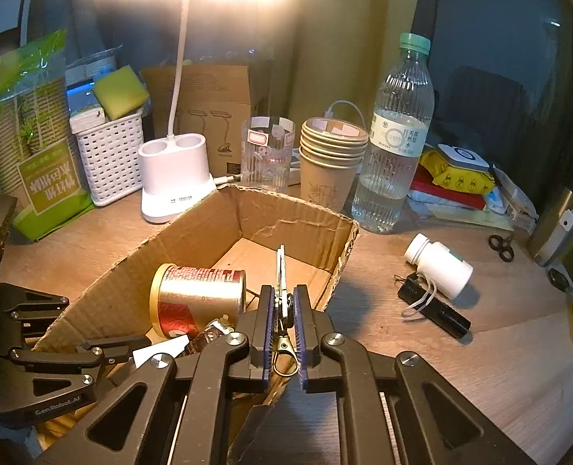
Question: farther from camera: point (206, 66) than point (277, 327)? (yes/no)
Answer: Yes.

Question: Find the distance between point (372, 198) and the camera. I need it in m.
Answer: Its depth is about 0.270 metres.

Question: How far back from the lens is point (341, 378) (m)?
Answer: Somewhere near 0.064 metres.

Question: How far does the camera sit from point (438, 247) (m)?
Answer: Estimated at 0.219 metres.

